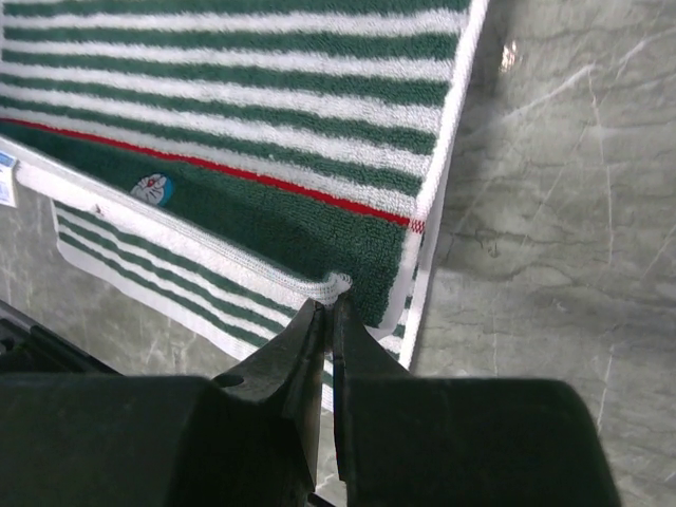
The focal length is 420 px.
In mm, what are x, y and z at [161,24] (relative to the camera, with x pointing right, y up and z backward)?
(-104, 127, -230)

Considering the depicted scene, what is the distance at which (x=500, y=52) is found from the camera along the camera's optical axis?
0.493 feet

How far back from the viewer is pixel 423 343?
0.662ft

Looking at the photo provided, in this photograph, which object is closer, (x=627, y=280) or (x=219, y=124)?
(x=627, y=280)

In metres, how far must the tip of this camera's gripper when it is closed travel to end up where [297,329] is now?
0.043

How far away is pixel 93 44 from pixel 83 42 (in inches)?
0.49

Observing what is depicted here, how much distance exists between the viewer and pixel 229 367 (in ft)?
0.963

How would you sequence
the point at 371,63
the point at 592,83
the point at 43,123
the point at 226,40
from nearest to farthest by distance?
the point at 592,83
the point at 371,63
the point at 226,40
the point at 43,123

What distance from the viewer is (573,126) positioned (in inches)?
5.69

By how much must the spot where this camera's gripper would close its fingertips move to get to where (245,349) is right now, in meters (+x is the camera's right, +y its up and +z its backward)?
(-0.060, -0.045, -0.120)

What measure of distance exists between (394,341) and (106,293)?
28.6 cm

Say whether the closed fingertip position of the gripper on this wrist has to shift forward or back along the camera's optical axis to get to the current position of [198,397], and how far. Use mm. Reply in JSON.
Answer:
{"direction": "back", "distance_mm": 116}

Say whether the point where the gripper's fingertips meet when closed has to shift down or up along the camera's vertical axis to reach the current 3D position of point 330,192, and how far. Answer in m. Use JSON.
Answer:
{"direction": "up", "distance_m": 0.045}

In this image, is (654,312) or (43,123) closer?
(654,312)

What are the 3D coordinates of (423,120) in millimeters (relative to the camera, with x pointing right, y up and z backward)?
(30, 51, -161)

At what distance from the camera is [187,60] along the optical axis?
8.84 inches

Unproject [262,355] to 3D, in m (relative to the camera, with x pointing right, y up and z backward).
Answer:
(-0.018, -0.022, -0.089)

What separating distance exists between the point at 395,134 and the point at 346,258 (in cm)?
5.6

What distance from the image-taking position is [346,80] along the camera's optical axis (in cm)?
17.5

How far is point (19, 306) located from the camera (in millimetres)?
499

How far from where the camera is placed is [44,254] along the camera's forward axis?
41.6cm

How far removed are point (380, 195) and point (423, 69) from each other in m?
0.051

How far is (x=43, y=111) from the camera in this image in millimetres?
319

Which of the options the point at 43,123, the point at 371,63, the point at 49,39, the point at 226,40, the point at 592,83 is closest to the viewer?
the point at 592,83

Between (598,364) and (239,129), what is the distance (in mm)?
194

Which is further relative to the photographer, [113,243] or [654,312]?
[113,243]

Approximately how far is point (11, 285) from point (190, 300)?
1.176ft
